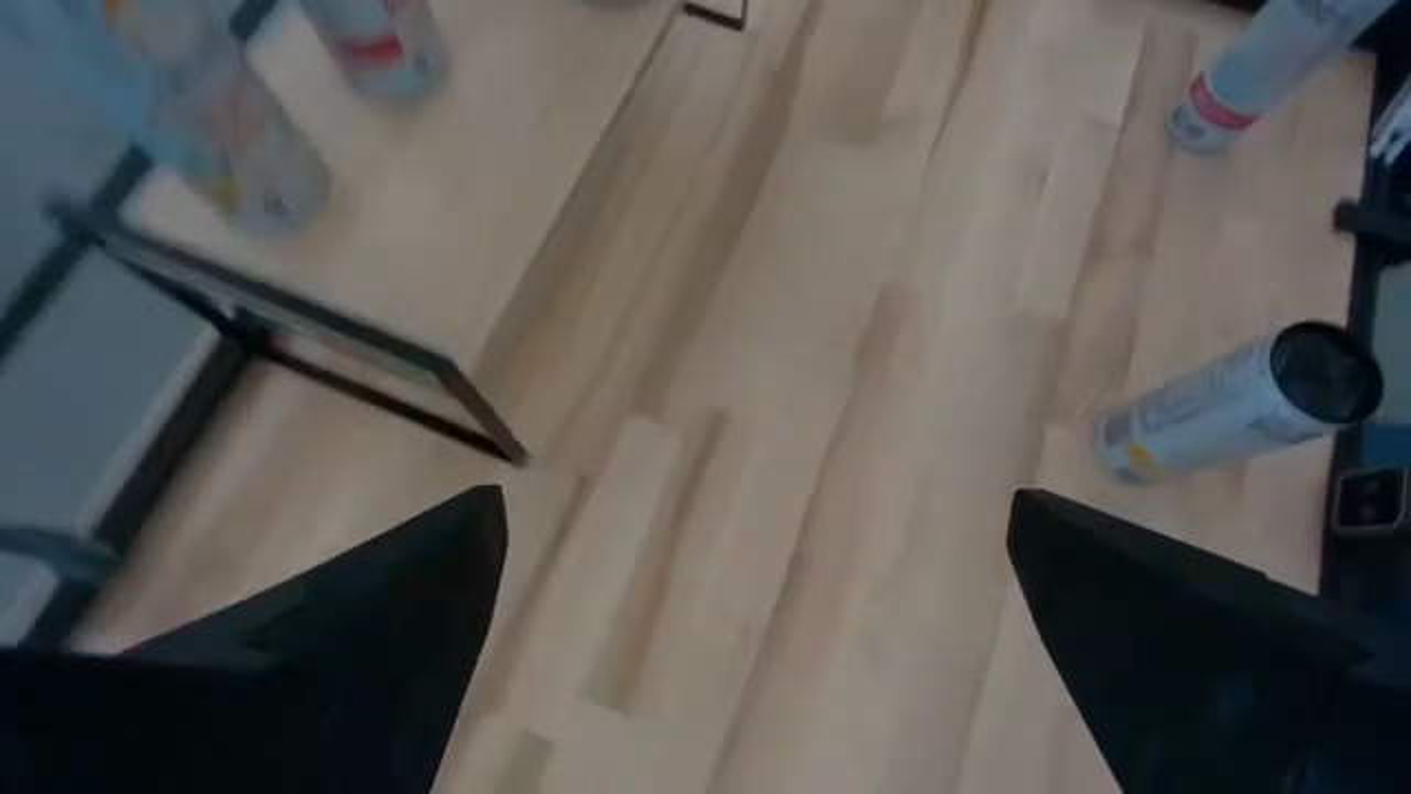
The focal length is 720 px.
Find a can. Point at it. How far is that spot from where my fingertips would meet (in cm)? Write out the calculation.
Where the fingertips would meet: pixel (776, 529), depth ≈ 11.0 cm
Can: pixel (1286, 389), depth ≈ 34.4 cm
Ahead = object depth − fingertip depth = 34.4 − 11.0 = 23.4 cm
Right of the fingertips ≈ 27.1 cm
Down from the fingertips ≈ -2.6 cm
Straight-line distance = √(ahead² + right² + down²) = √(23.4² + 27.1² + (-2.6)²) = 35.9 cm
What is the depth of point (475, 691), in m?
0.43
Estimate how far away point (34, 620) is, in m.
0.41
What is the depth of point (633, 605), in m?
0.45
